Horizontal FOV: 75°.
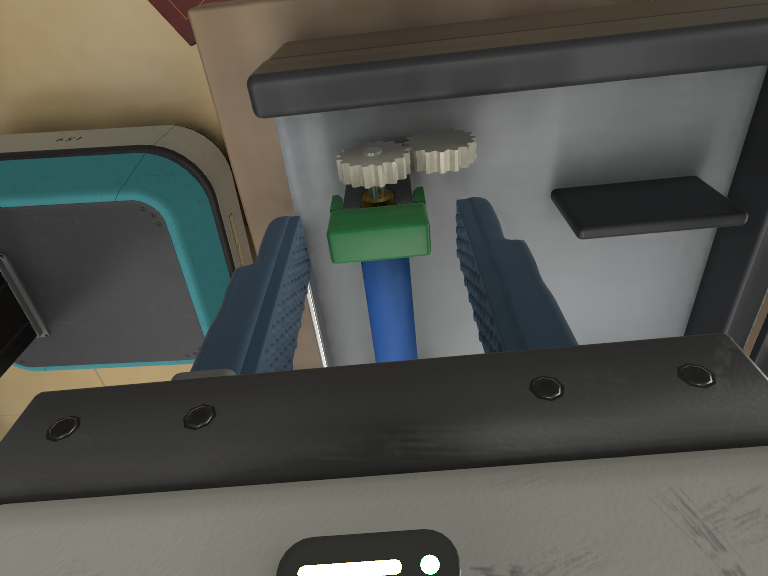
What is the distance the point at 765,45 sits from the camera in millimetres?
141

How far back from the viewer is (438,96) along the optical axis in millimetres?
148

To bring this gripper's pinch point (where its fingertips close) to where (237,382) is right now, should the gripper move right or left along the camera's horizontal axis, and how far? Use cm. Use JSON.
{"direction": "left", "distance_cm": 2.2}

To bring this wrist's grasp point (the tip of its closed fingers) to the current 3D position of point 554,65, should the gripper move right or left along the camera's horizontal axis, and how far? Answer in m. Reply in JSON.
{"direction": "right", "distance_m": 0.050}

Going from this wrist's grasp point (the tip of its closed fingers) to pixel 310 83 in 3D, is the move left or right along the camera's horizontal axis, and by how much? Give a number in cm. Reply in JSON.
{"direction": "left", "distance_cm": 2.1}

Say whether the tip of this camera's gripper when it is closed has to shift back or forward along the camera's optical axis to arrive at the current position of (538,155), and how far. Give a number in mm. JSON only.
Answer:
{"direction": "forward", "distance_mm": 20}

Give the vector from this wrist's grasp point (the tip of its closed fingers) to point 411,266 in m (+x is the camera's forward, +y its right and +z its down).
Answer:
(0.047, 0.013, 0.009)

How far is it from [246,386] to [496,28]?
0.153 metres

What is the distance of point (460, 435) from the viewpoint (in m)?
0.065

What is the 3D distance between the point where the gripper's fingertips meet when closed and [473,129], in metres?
0.053

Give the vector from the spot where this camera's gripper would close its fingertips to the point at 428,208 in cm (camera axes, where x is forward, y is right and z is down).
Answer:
(3.2, 1.8, -1.4)

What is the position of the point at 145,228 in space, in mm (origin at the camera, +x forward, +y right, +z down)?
(818, -392, -98)

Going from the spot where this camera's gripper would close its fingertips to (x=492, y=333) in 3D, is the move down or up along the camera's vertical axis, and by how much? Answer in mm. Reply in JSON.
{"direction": "down", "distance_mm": 28}

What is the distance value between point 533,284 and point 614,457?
55 mm

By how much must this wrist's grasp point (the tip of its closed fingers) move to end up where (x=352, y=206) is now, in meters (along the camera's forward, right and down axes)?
(0.005, -0.010, -0.010)

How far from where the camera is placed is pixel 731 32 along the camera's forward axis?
139 millimetres

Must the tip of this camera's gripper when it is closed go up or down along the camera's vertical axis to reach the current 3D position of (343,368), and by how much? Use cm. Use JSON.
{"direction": "down", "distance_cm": 3.0}

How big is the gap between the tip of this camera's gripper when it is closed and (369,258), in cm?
1.1

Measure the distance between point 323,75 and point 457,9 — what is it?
8.5cm

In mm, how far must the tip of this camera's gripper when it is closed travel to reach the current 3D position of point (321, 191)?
41
